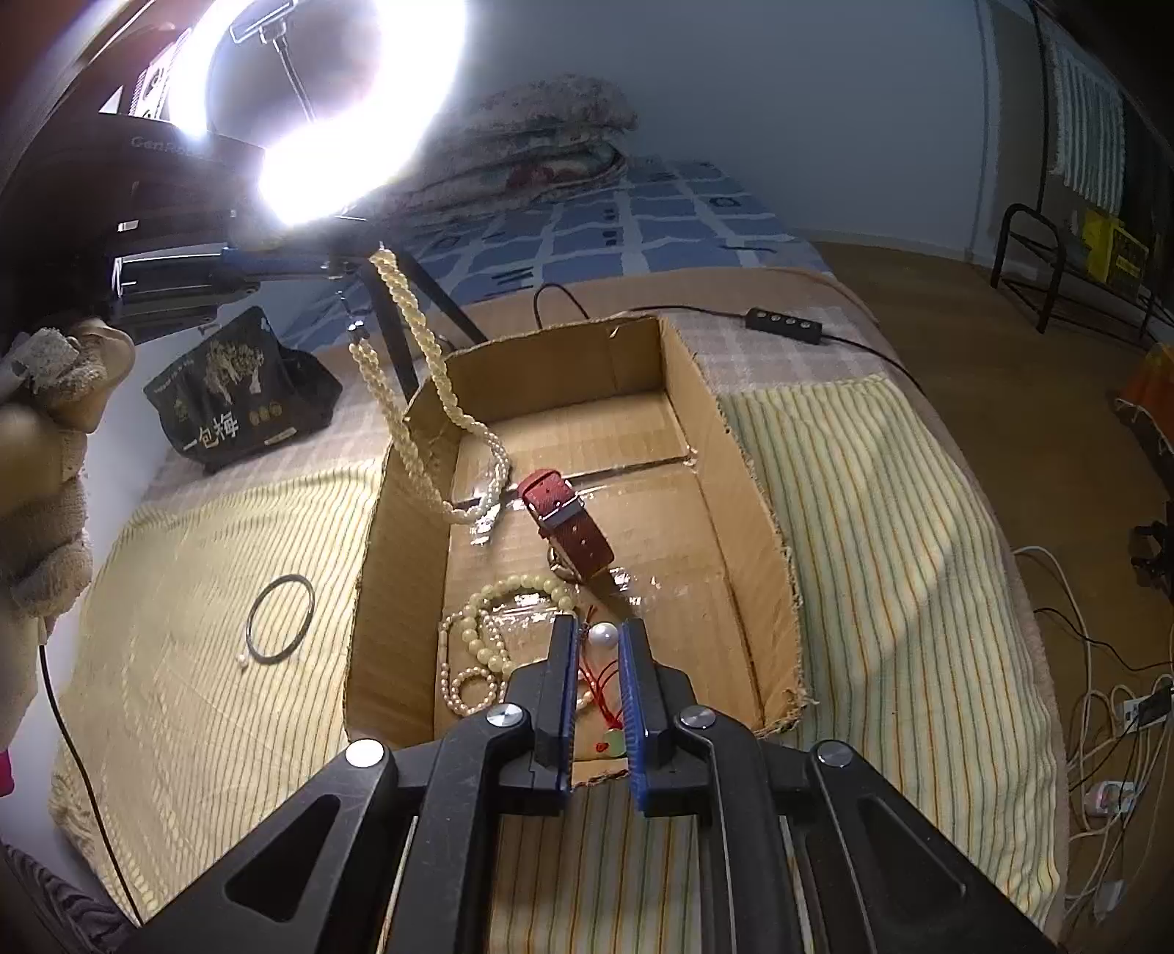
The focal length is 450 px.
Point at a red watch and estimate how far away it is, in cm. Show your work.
Pixel: (566, 522)
Opposite edges: (530, 474), (594, 577)
Apparent size = sqrt((594 - 530)^2 + (577 - 474)^2) = 121 px
Real size ≈ 5.6 cm
Depth = focal length * real size / apparent size = 450 * 5.6 / 121 = 20.8 cm
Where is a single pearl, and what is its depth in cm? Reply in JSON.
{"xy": [604, 635], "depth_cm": 20.7}
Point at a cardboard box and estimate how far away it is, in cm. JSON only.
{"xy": [742, 470], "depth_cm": 19.2}
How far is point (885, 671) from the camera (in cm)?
17.4
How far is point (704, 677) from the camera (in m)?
0.189
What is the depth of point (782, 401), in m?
0.291
